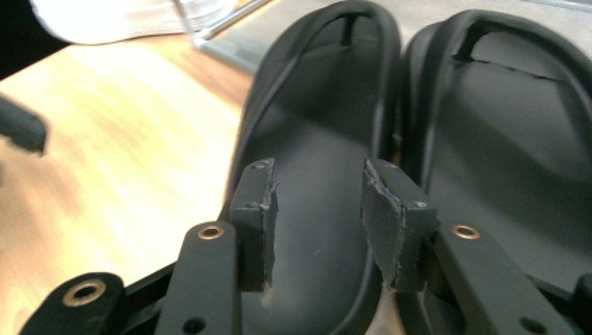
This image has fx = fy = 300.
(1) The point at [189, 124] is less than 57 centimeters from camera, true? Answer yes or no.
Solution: yes
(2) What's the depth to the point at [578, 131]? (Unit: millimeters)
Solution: Close to 189 millimeters.
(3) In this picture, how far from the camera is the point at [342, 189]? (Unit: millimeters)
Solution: Somewhere near 172 millimeters.
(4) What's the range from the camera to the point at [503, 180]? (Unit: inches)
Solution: 7.1 inches from the camera.
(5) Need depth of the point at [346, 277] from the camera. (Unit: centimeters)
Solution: The point at [346, 277] sits about 14.6 centimeters away.
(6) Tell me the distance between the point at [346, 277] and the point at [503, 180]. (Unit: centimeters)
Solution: About 11.5 centimeters apart.
